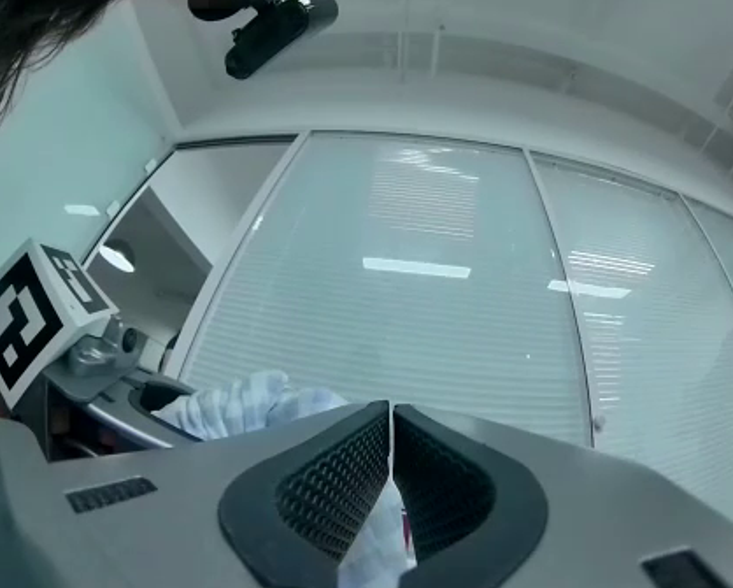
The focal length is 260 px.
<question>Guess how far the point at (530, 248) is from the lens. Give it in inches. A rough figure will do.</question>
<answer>I'd estimate 30 inches.</answer>
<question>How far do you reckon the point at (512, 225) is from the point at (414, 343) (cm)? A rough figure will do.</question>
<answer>Looks like 56 centimeters.</answer>
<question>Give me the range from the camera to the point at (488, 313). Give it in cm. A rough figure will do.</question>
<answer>It's roughly 68 centimeters from the lens.</answer>
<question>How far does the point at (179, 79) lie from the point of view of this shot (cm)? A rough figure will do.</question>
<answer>That's 130 centimeters.</answer>
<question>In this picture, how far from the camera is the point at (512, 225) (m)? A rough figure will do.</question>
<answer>About 0.82 meters from the camera.</answer>
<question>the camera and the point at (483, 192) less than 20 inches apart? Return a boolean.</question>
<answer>false</answer>
